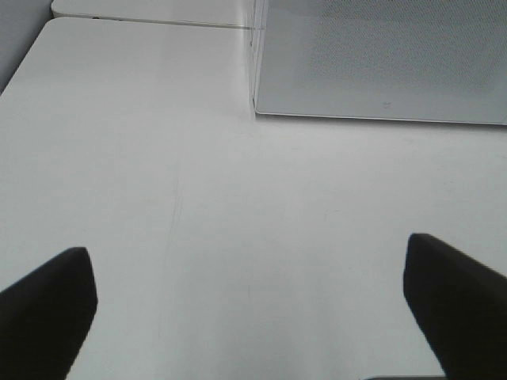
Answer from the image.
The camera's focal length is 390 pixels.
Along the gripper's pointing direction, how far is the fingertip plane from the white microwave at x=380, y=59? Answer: Approximately 382 mm.
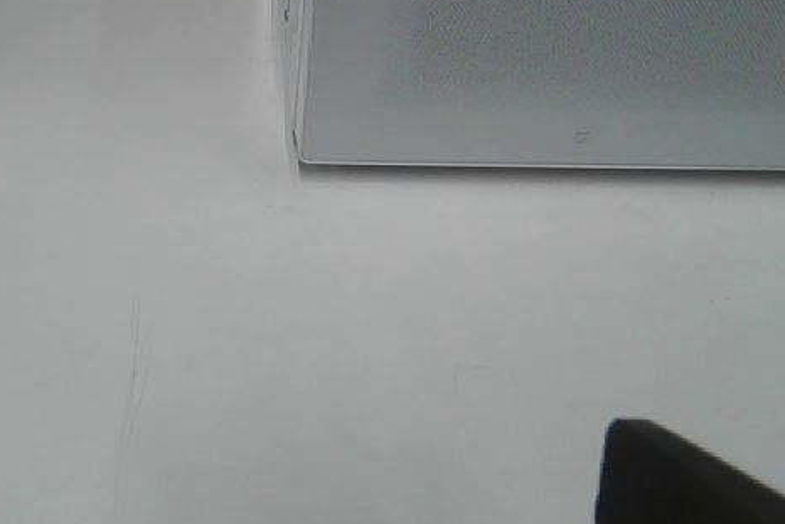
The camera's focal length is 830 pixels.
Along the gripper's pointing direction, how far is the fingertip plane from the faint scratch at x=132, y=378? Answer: Approximately 305 mm.
